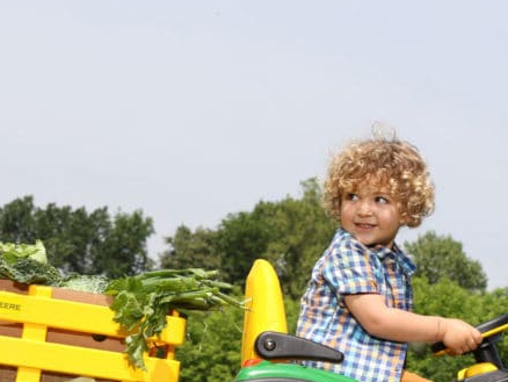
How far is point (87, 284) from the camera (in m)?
5.414
